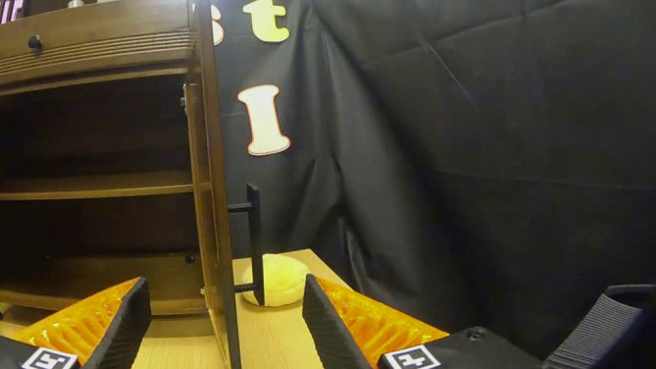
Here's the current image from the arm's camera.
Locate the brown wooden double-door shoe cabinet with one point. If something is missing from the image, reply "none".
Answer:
(67,54)
